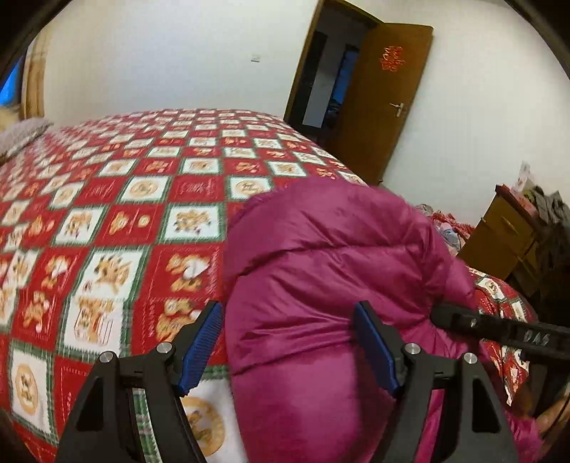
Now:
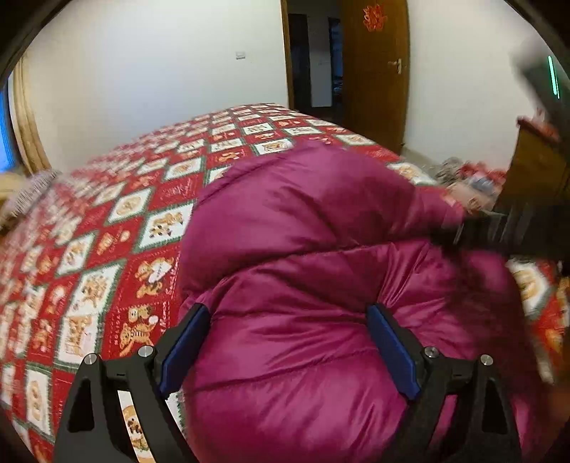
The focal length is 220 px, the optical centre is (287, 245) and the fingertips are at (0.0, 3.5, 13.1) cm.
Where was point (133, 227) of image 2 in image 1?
[152, 214]
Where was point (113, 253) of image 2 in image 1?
[130, 236]
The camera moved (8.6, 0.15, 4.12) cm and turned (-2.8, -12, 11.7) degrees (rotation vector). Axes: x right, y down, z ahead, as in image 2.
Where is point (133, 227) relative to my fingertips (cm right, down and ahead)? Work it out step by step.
In image 1: (152, 214)
Lens distortion: too large to triangulate
Depth ~ 26.1 cm
Right of the camera ~ -22.5 cm
Down from the camera ~ -2.6 cm
Offset = (right, down, depth) - fingertips = (-22.5, -2.6, 26.1) - (0.0, 3.5, 13.1) = (-22.5, -6.1, 13.0) cm
Would closing now pinch that exact spot? no
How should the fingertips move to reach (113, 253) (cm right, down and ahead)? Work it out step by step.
In image 1: (130, 236)
Lens distortion: too large to triangulate
Depth ~ 22.3 cm
Right of the camera ~ -23.1 cm
Down from the camera ~ 1.0 cm
Offset = (right, down, depth) - fingertips = (-23.1, 1.0, 22.3) - (0.0, 3.5, 13.1) = (-23.1, -2.5, 9.2) cm
Would closing now pinch that exact spot? no
